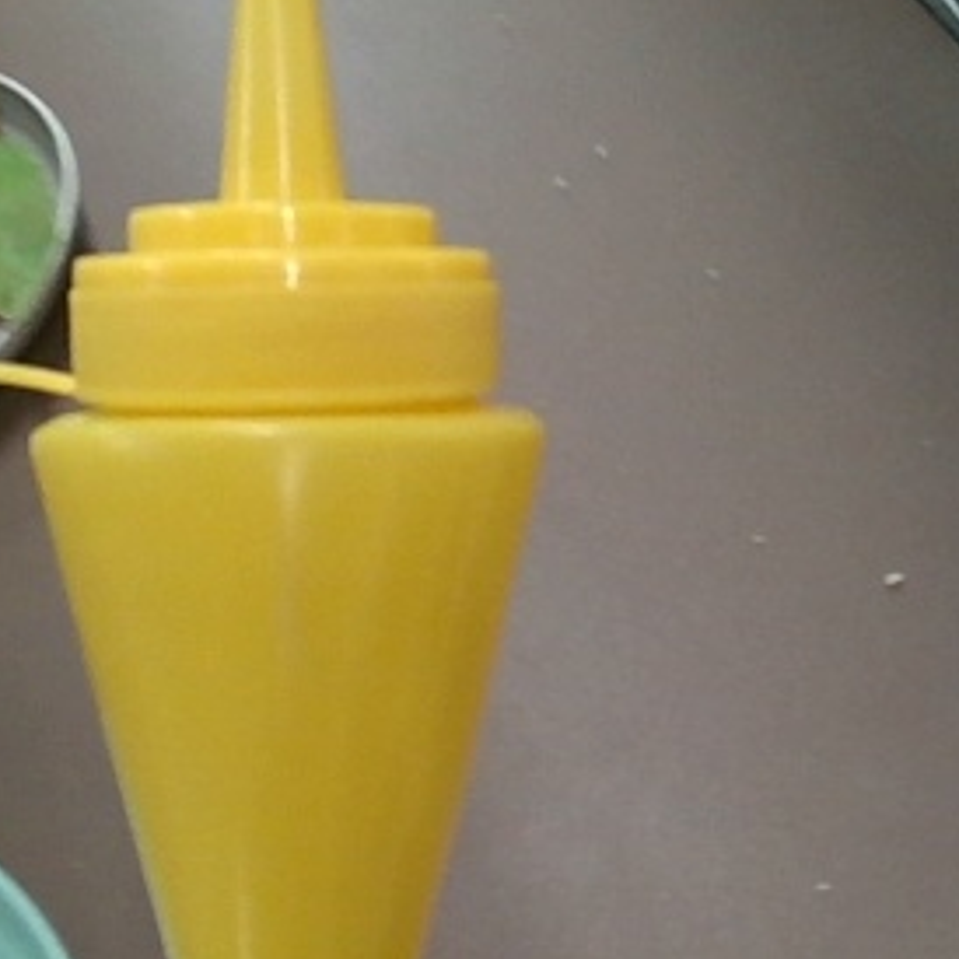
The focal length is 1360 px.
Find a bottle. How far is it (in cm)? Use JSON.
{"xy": [285, 488], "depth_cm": 10.1}
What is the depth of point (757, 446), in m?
0.372
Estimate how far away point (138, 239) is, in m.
0.110
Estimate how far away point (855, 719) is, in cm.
32.6
